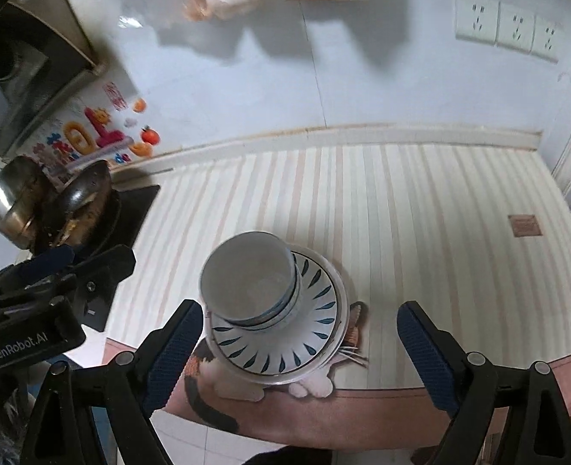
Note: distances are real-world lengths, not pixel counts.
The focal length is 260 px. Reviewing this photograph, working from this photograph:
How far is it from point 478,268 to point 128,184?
0.86 m

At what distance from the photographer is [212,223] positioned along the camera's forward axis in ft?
1.66

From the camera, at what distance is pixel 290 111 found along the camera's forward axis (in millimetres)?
501

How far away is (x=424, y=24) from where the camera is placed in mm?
293

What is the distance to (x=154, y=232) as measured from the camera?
53.6 cm

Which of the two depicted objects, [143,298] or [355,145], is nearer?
[143,298]

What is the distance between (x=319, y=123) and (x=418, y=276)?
357 millimetres

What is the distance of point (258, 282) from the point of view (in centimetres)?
27.4

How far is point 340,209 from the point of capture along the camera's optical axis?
0.45m

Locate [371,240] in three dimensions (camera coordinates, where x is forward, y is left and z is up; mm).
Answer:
(405, -136, -13)

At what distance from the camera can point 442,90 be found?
1.289ft

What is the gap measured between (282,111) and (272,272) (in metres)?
0.36

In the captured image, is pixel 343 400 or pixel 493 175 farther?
pixel 493 175

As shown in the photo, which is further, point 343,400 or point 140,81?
point 140,81

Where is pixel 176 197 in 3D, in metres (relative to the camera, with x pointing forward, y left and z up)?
(0.579, 0.255, 0.080)

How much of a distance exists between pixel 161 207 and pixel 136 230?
3.22 inches

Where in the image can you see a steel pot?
(13,205)

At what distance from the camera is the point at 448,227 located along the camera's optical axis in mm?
382
